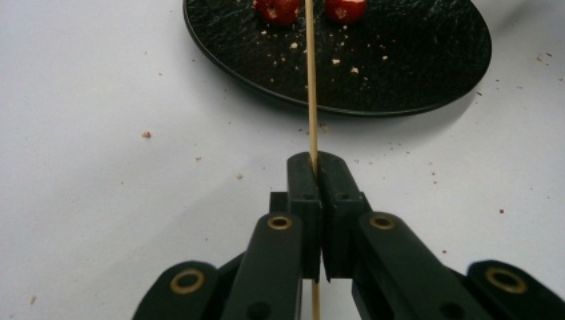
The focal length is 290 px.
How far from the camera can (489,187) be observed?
15.4cm

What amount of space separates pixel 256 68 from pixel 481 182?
138 mm

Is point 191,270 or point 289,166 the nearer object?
point 191,270

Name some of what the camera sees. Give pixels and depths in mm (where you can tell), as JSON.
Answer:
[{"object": "plate", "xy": [400, 60], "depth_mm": 190}, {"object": "thin wooden skewer", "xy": [311, 80]}]

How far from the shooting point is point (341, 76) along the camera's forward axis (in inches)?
6.90

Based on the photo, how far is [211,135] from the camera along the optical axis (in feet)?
0.517

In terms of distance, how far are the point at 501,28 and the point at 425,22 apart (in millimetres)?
83

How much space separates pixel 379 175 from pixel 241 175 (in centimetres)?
7.2

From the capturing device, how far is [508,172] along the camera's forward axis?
0.524ft

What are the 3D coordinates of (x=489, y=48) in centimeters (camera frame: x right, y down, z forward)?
(13.5, -7.2, 18.5)

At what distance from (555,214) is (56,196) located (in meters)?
0.246

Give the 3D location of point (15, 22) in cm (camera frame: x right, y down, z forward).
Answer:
(-18.1, -9.4, 19.6)

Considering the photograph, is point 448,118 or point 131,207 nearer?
point 131,207

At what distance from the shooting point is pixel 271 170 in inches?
5.86

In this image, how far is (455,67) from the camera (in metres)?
0.179

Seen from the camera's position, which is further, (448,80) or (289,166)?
(448,80)

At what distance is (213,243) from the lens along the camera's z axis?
0.126m

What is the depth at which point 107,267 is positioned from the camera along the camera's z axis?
4.63 inches
